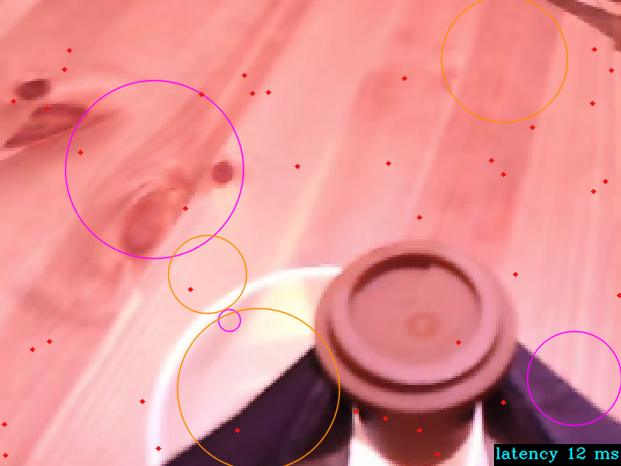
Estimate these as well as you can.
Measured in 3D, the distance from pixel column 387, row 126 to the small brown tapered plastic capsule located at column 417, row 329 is 256 mm.
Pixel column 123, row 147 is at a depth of 344 mm.
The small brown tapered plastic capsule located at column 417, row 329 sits 105 mm from the camera.
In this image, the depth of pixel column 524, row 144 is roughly 344 mm.
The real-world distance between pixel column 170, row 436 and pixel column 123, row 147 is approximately 189 mm.
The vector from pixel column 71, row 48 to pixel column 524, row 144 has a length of 238 mm.
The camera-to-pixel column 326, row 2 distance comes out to 407 mm.
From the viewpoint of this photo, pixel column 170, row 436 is 187 mm away.
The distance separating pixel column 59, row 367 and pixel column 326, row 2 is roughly 242 mm.
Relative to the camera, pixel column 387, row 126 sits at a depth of 351 mm.
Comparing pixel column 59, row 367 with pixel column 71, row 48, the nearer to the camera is pixel column 59, row 367.
